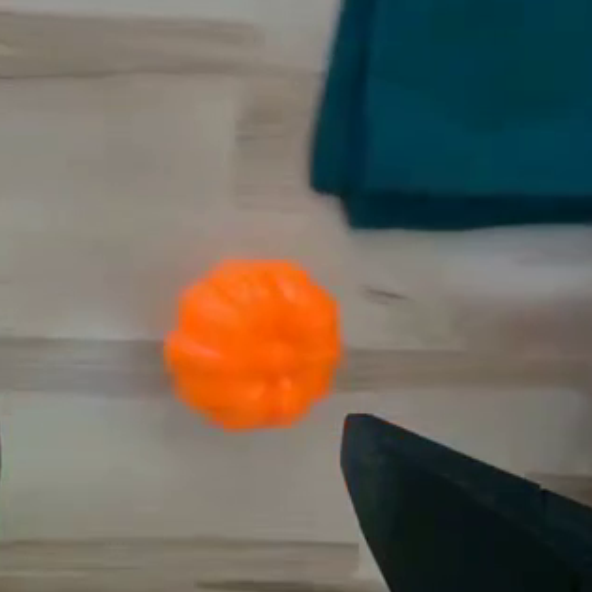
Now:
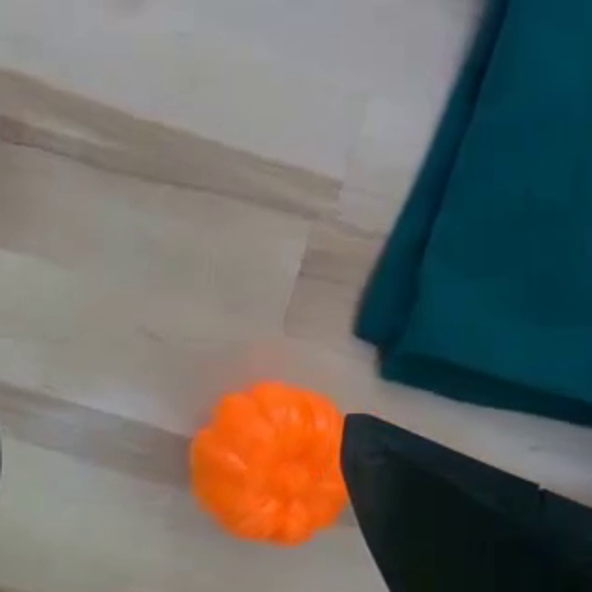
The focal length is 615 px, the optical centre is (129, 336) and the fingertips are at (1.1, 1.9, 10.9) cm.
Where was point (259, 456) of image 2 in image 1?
[234, 344]
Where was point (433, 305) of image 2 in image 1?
[385, 136]
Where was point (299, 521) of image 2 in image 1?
[292, 398]
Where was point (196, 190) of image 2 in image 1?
[102, 76]
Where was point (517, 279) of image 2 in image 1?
[471, 83]
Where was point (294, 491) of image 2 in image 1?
[278, 369]
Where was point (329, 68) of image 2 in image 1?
out of view
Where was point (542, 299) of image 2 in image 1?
[502, 99]
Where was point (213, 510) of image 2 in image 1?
[200, 409]
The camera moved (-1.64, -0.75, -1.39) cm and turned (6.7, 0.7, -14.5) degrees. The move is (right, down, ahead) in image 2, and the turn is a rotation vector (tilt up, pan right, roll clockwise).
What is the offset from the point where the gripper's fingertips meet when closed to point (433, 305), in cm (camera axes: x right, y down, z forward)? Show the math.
In image 1: (385, 136)
Lens distortion: small
Corrected for the turn = (385, 136) rotated by (-6.7, -0.7, 14.5) degrees = (402, 280)
Shift in x = 402 - 433 = -31 px
Pixels from centre = 402 - 129 = 273 px
Depth = (focal length * move right - pixels from centre * move ahead) / shift = (615 * (-1.64) - 273 * (-1.39)) / (-31) = (-1008.6 - (-379.47)) / (-31) = -629.13 / (-31) = 20.3 cm
Right of the camera = (x - centre x) * depth / focal length = (433 - 129) * 20.3 / 615 = 10.0 cm
Down from the camera = (y - centre y) * depth / focal length = (305 - 336) * 20.3 / 615 = -1.0 cm
Offset = (right, down, depth) - fingertips = (10.0, -1.0, 20.3) - (1.1, 1.9, 10.9) = (8.9, -2.9, 9.4) cm
Would closing now pinch that exact spot? no
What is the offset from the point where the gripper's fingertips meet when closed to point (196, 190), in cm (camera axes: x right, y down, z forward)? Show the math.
In image 1: (102, 76)
Lens distortion: small
Corrected for the turn = (102, 76) rotated by (-6.7, -0.7, 14.5) degrees = (150, 157)
Shift in x = 150 - 196 = -46 px
Pixels from centre = 150 - 129 = 21 px
Depth = (focal length * move right - pixels from centre * move ahead) / shift = (615 * (-1.64) - 21 * (-1.39)) / (-46) = (-1008.6 - (-29.19)) / (-46) = -979.41 / (-46) = 21.3 cm
Right of the camera = (x - centre x) * depth / focal length = (196 - 129) * 21.3 / 615 = 2.3 cm
Down from the camera = (y - centre y) * depth / focal length = (190 - 336) * 21.3 / 615 = -5.1 cm
Offset = (right, down, depth) - fingertips = (2.3, -5.1, 21.3) - (1.1, 1.9, 10.9) = (1.2, -7.0, 10.4) cm
Would closing now pinch that exact spot? no
